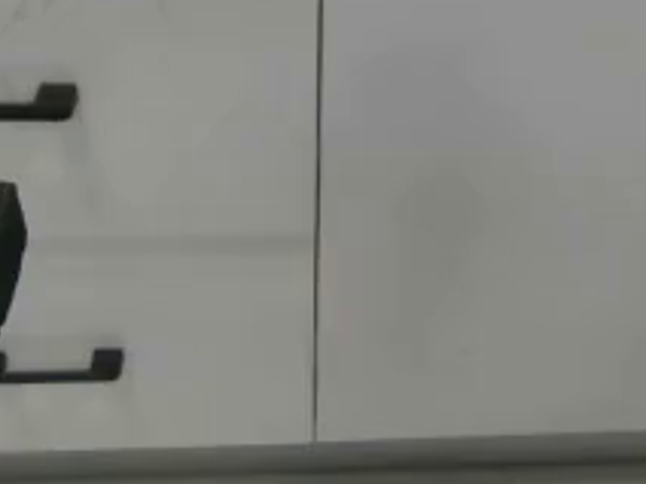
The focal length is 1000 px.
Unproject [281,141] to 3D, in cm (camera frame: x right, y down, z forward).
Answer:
(-2.5, -5.9, 60.4)

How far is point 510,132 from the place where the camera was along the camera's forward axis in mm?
610

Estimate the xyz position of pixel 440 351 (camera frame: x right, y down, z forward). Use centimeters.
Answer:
(8.4, 8.0, 72.8)

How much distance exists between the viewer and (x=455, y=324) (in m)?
0.710

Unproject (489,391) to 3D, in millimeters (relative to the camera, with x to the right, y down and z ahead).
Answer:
(124, 114, 758)

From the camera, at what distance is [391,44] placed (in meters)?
0.567

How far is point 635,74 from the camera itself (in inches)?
23.23

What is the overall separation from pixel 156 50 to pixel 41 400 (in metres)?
0.304

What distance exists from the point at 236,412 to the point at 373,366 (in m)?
0.111

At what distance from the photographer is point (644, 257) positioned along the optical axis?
680mm

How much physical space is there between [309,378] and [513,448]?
237 mm

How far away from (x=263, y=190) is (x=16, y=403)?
260mm

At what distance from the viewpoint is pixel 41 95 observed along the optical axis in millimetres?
560

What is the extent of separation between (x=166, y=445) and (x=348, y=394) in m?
0.148

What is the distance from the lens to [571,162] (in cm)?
62.8

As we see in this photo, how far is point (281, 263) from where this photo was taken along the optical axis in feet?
2.179

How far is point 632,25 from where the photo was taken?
0.570 m

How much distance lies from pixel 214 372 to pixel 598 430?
0.311 m
